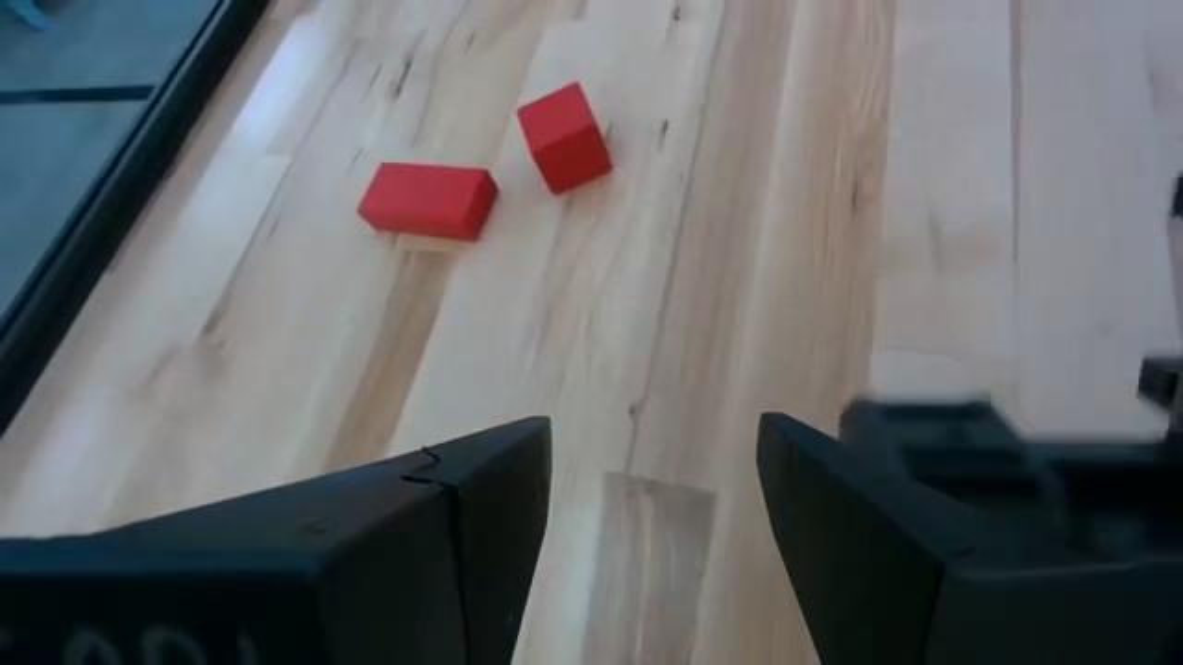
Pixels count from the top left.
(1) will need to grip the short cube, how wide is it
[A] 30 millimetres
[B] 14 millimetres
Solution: A
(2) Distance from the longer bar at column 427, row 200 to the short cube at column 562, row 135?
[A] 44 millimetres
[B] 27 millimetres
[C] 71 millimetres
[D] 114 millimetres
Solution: C
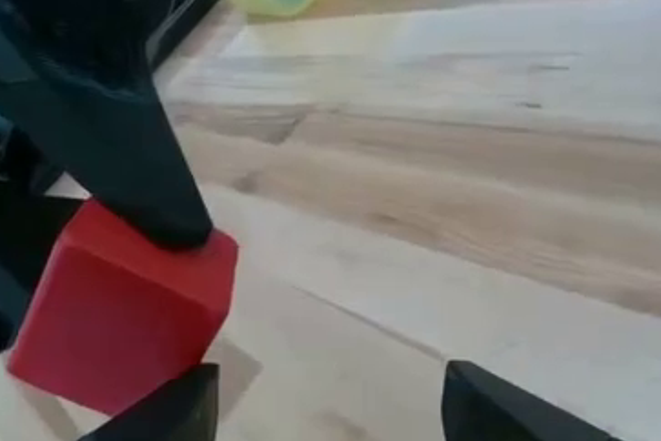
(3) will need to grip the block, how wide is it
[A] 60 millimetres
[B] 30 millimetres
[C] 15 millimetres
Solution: B
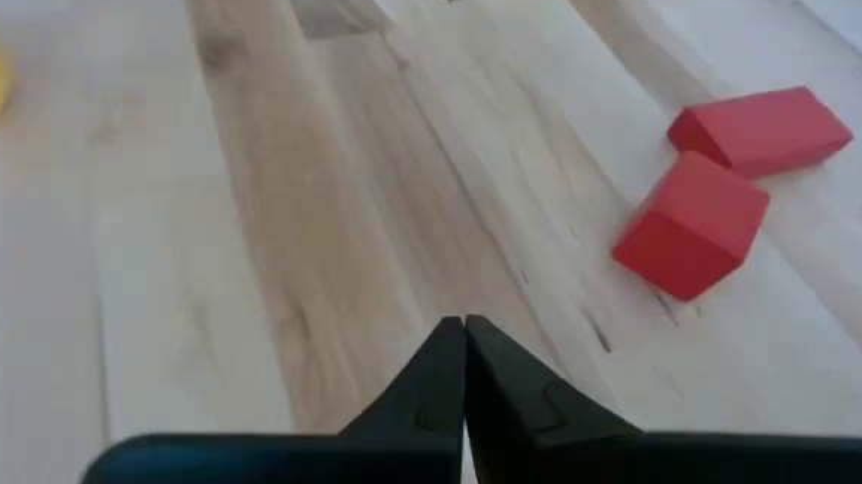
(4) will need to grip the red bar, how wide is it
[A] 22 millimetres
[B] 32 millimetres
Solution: B
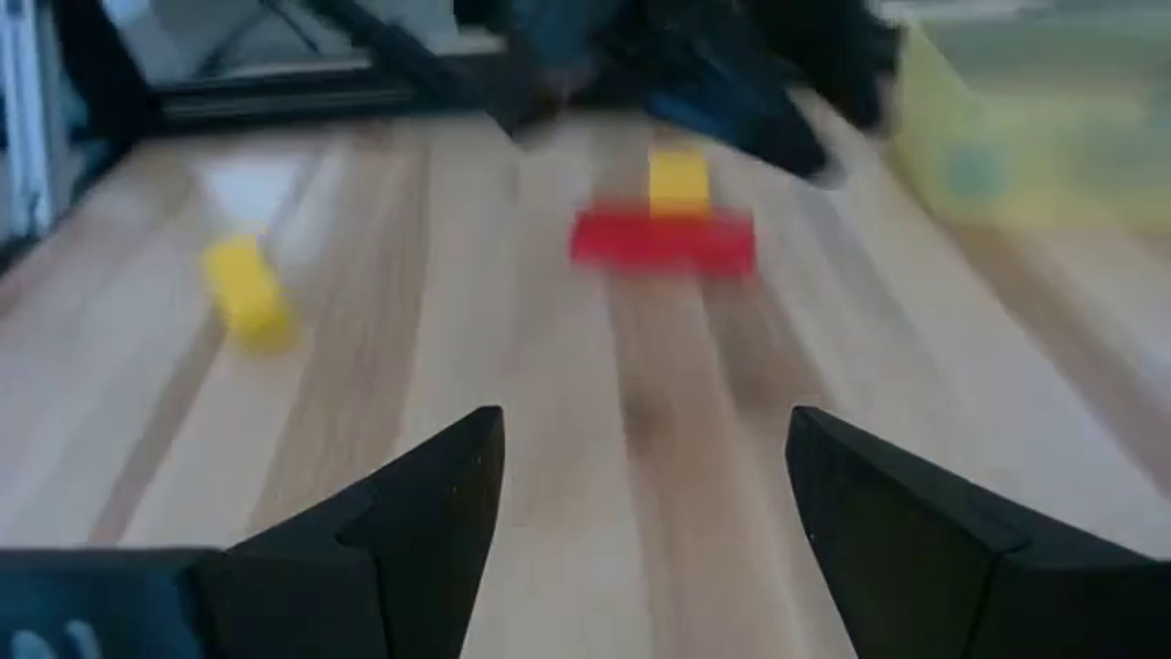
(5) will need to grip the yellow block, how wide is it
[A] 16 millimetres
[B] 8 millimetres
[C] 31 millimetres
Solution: C
